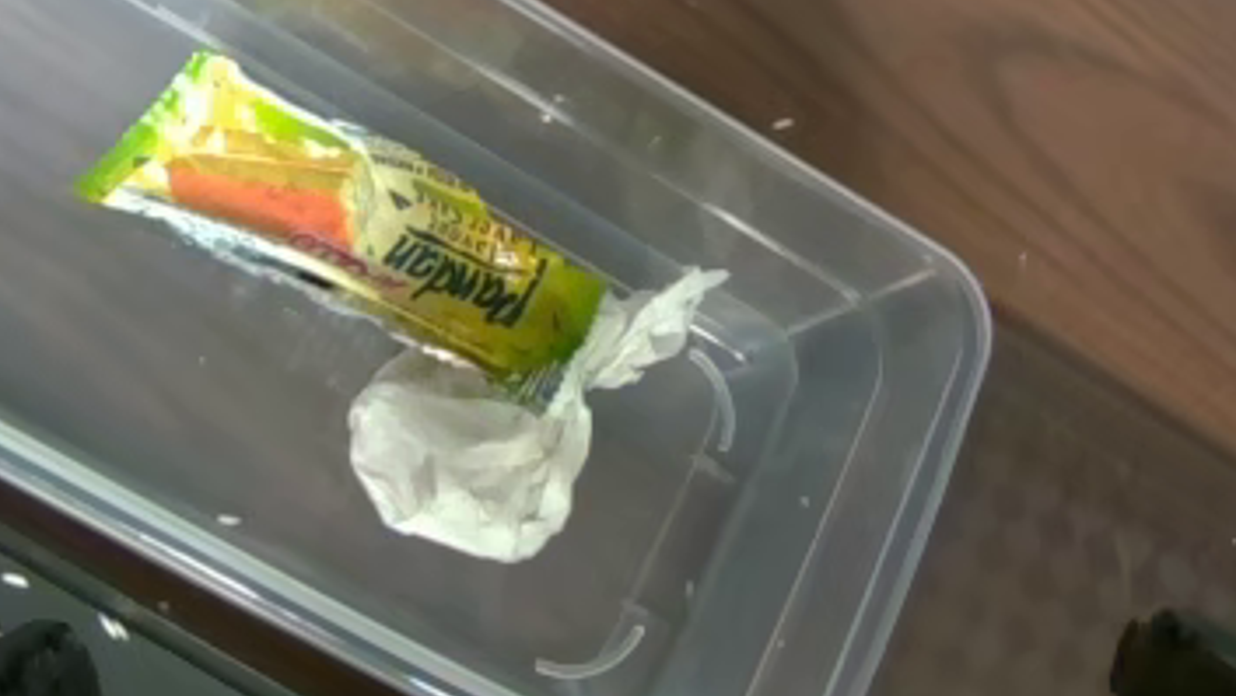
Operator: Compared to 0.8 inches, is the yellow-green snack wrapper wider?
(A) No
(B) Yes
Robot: (B) Yes
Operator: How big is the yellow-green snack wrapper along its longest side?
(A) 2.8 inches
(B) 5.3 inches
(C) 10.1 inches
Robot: (B) 5.3 inches
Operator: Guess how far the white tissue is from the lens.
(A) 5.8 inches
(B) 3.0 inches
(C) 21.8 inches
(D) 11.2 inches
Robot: (D) 11.2 inches
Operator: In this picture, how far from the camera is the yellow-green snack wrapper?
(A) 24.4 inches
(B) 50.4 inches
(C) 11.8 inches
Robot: (C) 11.8 inches
